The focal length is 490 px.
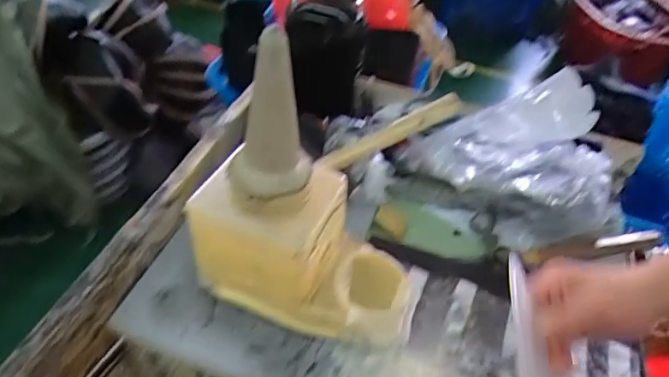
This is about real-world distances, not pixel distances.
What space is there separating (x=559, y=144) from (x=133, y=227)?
1.648ft

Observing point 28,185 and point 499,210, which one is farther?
point 28,185

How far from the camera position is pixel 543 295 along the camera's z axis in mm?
371

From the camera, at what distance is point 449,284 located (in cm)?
52.2

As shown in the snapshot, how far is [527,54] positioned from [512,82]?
200mm

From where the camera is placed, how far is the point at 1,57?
1040mm

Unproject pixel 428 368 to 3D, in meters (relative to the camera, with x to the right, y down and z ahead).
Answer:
(0.086, 0.165, 0.448)

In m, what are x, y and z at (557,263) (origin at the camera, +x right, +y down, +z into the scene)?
(0.181, 0.061, 0.396)

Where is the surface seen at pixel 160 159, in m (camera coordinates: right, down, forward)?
(-0.521, -0.086, 1.457)

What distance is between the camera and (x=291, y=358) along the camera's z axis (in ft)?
1.484

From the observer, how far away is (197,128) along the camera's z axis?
1.386 meters

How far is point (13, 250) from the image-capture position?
46.10 inches

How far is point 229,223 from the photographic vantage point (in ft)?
1.334

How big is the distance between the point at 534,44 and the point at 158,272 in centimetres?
205.6

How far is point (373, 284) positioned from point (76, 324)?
0.870 ft

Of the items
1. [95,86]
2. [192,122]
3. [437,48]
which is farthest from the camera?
[192,122]

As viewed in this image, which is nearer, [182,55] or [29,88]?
[29,88]

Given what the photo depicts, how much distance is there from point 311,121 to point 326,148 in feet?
0.163

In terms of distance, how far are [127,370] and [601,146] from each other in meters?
0.634

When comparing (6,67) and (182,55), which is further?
(182,55)

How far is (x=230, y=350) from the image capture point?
17.78 inches

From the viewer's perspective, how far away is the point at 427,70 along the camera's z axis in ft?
3.388

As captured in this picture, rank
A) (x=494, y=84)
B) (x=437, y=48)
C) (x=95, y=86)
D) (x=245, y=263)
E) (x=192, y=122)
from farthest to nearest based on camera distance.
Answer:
1. (x=494, y=84)
2. (x=192, y=122)
3. (x=95, y=86)
4. (x=437, y=48)
5. (x=245, y=263)
